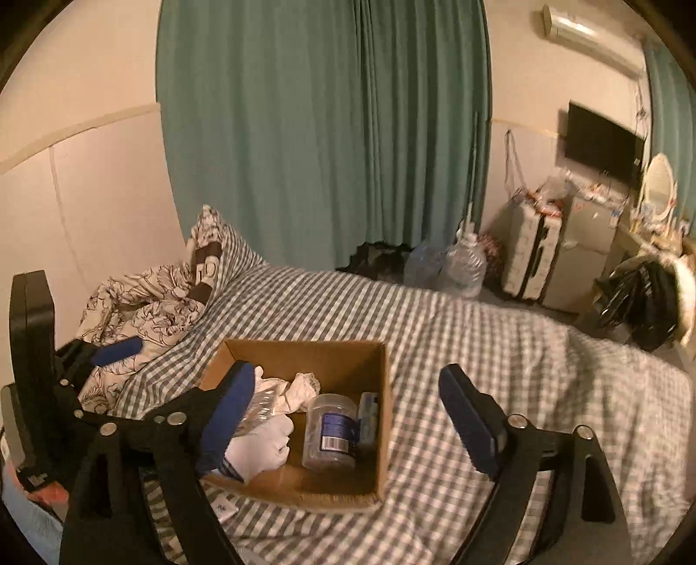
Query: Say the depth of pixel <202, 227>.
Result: 0.49 m
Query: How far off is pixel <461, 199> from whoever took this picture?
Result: 1.82 m
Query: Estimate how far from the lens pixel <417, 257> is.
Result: 1.70 m
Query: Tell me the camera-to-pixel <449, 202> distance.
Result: 1.90 m
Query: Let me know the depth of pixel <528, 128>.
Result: 1.27 m
